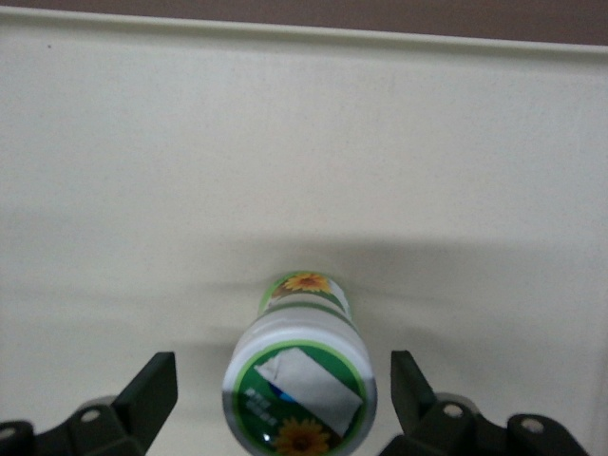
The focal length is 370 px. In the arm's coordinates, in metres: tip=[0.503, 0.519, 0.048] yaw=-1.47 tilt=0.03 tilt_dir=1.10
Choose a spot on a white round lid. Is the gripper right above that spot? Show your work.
White round lid: pixel (298, 381)
Going straight down, the gripper lands at: (285, 354)
Error right in the picture ≈ 0.008 m
Error up in the picture ≈ 0.005 m (measured in the arm's xy plane; from this camera angle, the point appears below the landing spot)
Picture right, in the arm's axes = (cos(yaw), sin(yaw)) = (cos(-1.47), sin(-1.47)) = (0.101, -0.995)
Picture up, in the arm's axes = (-sin(yaw), cos(yaw)) = (0.995, 0.101)
Move = error right · picture right + error up · picture up = 0.008 · (0.101, -0.995) + 0.005 · (0.995, 0.101) = (0.006, -0.007) m
Goal = tip + move = (0.503, 0.519) + (0.006, -0.007) = (0.509, 0.512) m
Length of the move = √(0.006² + (-0.007)²) = 0.009 m
Lined up (within 0.02 m)? 0.009 < 0.02, so yes
